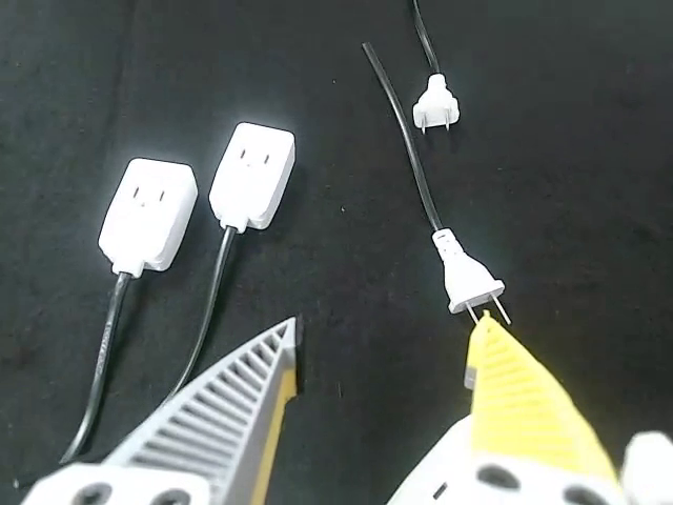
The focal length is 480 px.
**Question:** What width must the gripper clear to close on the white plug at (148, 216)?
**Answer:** Around 3.3 centimetres.

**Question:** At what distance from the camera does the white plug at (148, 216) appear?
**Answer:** Around 21.0 centimetres.

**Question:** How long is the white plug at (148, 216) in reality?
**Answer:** Around 5.4 centimetres.

